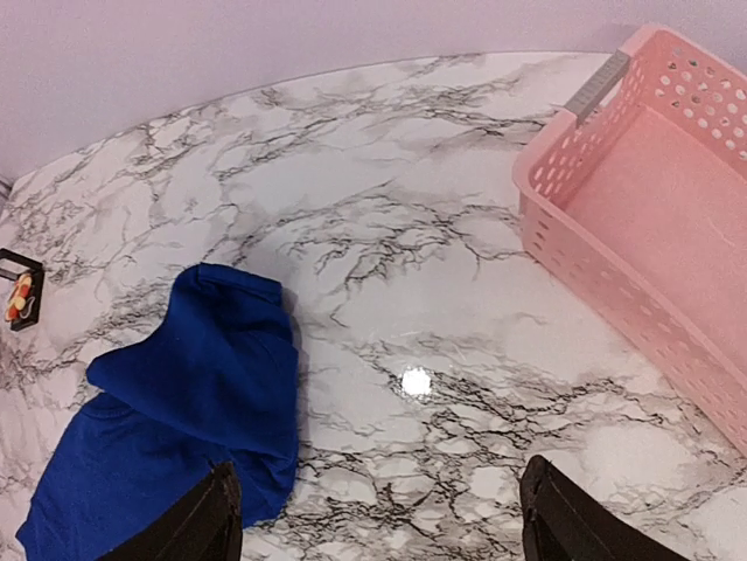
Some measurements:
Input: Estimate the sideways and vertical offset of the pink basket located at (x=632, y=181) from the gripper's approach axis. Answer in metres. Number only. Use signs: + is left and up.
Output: [-0.196, 0.048]
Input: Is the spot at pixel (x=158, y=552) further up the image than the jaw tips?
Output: no
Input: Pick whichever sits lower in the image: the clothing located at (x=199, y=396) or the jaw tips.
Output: the jaw tips
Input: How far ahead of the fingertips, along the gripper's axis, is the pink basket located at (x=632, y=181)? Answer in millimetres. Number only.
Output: 198
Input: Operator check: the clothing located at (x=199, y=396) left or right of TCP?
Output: left
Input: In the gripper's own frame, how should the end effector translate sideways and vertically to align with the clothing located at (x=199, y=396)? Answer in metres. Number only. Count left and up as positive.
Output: [0.112, -0.077]
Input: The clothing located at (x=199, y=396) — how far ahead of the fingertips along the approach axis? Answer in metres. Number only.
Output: 0.115
